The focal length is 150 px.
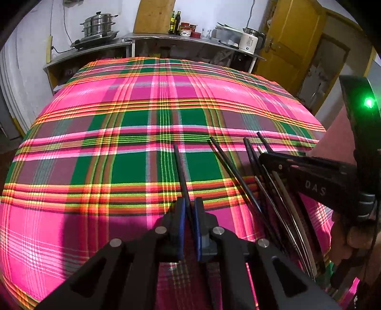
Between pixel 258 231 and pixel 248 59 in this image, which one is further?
pixel 248 59

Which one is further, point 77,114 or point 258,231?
point 77,114

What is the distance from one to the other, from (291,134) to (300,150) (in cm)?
3.9

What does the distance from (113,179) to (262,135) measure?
21.0 centimetres

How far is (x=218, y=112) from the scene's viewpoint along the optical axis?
210 mm

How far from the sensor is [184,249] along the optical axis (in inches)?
4.07

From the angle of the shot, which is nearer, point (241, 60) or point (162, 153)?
point (162, 153)

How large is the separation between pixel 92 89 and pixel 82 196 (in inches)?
8.83

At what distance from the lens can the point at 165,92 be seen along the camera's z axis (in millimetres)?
223

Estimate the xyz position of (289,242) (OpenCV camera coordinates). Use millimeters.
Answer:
(107, 83, 110)

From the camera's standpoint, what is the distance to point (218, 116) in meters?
0.21

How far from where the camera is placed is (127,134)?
160 mm

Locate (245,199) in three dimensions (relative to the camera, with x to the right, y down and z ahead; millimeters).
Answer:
(58, 36, 139)

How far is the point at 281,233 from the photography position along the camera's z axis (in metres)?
0.12

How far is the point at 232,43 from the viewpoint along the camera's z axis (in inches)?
37.20

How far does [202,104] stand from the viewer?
0.21 meters

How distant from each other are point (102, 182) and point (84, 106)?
155 mm

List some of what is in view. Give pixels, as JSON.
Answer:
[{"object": "yellow door", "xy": [289, 39]}]
